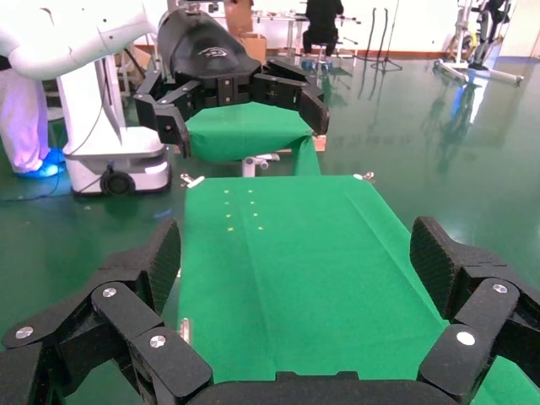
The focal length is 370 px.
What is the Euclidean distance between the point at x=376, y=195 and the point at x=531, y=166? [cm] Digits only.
198.0
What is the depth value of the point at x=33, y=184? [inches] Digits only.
79.4
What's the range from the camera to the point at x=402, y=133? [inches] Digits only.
111.5
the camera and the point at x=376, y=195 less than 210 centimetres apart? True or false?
true
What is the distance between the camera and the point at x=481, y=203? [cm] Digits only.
202.5
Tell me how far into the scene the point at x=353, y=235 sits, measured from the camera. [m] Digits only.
0.870
